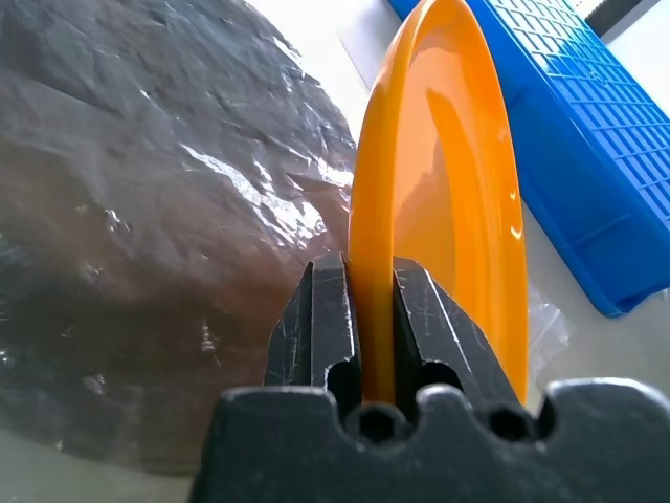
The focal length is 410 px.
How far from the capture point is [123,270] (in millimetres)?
123

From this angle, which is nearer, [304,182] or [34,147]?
[34,147]

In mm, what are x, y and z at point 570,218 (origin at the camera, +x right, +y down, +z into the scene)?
(190, -25, 324)

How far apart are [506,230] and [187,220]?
162 mm

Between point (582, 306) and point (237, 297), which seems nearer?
point (237, 297)

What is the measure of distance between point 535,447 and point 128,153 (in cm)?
14.6

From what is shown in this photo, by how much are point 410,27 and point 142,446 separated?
133 millimetres

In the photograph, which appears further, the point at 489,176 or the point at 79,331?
the point at 489,176

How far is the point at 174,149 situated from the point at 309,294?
10.6cm

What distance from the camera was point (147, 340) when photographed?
11.8 centimetres

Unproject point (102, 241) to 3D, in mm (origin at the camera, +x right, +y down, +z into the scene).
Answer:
(-70, -3, 125)

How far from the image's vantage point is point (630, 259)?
304mm

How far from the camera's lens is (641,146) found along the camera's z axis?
1.201 feet

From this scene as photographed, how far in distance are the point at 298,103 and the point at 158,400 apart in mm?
152

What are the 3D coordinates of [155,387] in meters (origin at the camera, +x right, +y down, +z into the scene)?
(-0.048, 0.038, 0.114)

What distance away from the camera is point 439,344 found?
68 mm

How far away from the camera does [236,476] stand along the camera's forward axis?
0.159ft

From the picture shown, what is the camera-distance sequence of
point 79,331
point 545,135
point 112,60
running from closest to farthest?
1. point 79,331
2. point 112,60
3. point 545,135

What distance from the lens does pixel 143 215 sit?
0.445 ft

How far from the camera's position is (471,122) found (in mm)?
204

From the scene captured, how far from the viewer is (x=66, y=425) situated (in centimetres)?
10.3

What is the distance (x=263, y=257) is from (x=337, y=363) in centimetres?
9.0

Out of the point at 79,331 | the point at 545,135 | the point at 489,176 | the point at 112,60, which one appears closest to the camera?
the point at 79,331
